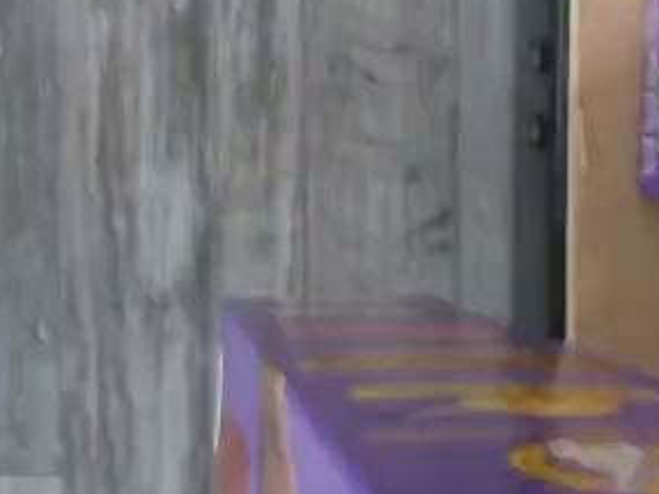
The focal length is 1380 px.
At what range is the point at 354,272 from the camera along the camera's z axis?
0.427 m

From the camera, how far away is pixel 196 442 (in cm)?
42.3

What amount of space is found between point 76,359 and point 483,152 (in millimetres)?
139

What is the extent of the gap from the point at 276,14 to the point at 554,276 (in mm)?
118

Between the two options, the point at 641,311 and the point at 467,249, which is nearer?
the point at 641,311

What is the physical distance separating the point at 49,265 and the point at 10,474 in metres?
0.065

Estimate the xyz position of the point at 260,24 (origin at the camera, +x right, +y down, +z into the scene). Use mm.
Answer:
(-21, -68, 419)

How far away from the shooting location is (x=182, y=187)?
16.47 inches

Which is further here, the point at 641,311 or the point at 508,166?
the point at 508,166

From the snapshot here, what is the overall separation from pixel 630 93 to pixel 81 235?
0.164 m

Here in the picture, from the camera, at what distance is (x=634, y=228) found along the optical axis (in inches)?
14.44

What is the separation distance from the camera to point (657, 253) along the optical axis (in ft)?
1.206

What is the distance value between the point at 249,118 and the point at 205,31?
3.0 centimetres

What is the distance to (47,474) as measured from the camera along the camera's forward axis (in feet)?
1.370

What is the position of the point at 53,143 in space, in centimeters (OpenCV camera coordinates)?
(-8.3, -3.1, 41.3)

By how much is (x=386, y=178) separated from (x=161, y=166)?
6.9 centimetres

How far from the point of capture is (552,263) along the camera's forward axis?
0.374m

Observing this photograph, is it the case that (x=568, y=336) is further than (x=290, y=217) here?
No

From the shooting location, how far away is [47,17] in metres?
0.410

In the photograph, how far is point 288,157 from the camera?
422mm

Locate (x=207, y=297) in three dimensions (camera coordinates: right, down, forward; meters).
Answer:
(-0.037, 0.015, 0.421)
